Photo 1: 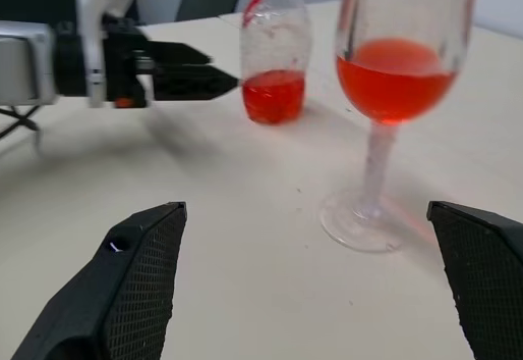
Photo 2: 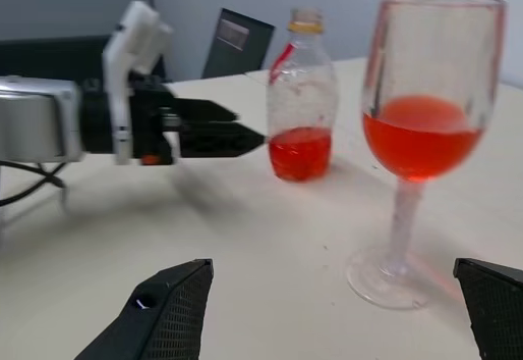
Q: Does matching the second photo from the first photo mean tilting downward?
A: no
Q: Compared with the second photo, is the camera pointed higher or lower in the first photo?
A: lower
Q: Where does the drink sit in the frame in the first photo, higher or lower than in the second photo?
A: higher
